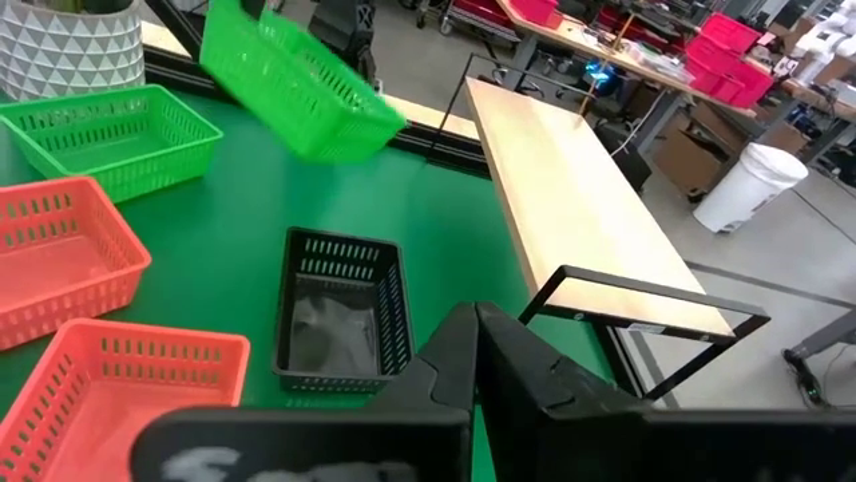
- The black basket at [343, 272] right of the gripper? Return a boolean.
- false
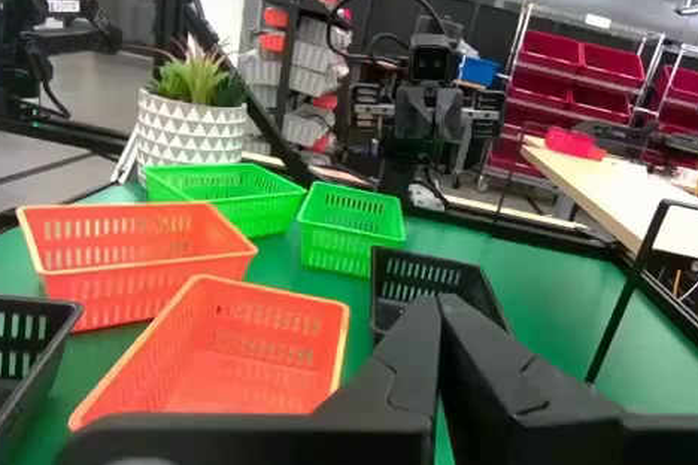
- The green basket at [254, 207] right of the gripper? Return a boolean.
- false
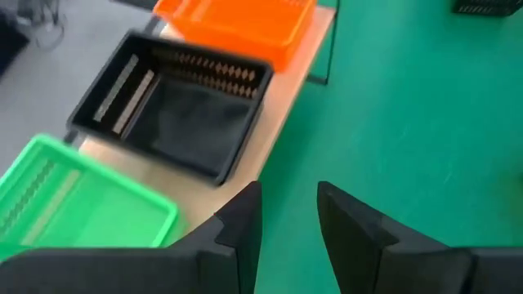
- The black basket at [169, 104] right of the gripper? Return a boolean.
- false
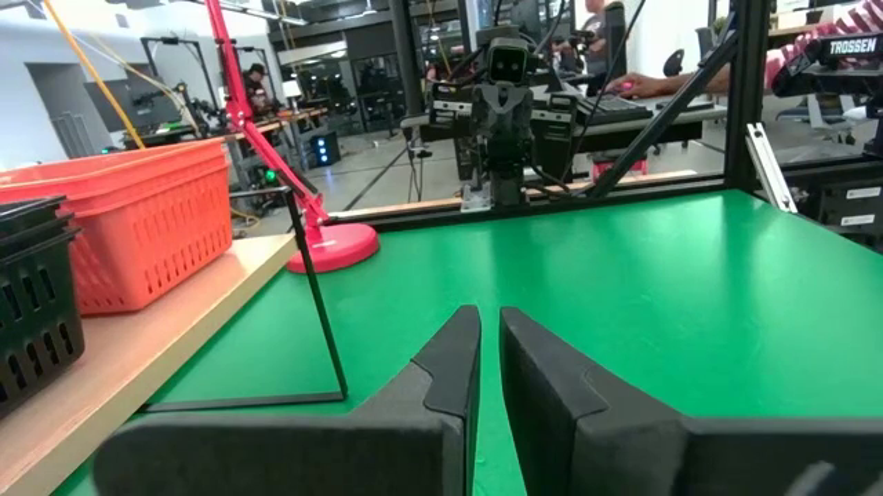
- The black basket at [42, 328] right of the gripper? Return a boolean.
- false
